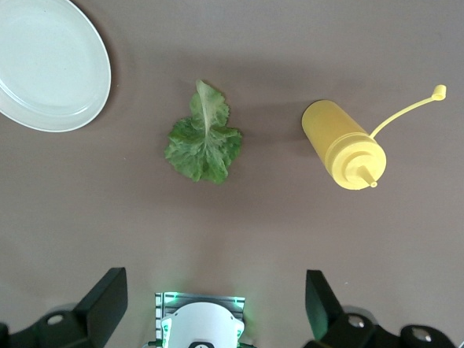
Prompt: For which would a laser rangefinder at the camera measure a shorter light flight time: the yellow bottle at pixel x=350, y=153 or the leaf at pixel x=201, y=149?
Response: The yellow bottle

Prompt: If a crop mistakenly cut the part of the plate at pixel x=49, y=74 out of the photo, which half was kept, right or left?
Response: Right

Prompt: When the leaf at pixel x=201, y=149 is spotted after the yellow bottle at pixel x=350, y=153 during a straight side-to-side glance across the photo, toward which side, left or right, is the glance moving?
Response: Left

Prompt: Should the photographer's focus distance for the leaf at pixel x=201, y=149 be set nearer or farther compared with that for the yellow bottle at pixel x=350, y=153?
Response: Farther

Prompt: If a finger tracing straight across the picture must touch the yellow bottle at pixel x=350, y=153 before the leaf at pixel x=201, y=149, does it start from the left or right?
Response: Right

